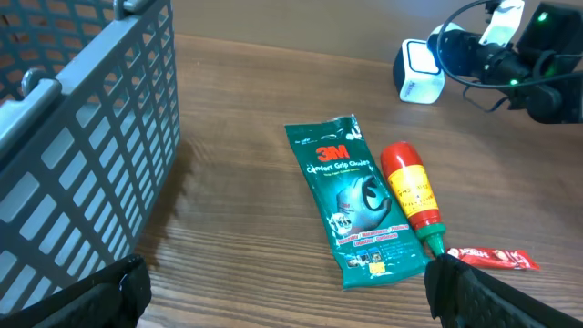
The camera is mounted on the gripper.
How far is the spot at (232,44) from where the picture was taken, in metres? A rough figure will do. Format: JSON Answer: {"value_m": 0.70}
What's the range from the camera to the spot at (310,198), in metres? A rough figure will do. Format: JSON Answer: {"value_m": 0.46}
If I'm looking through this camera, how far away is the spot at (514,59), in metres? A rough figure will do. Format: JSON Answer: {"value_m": 0.43}
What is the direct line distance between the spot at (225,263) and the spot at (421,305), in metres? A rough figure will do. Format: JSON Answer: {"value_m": 0.26}
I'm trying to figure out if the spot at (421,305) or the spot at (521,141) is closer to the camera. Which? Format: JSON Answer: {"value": "spot at (421,305)"}
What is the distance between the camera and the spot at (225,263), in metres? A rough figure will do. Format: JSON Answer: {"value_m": 0.38}
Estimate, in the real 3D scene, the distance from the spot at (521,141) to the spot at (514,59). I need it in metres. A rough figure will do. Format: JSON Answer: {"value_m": 0.27}
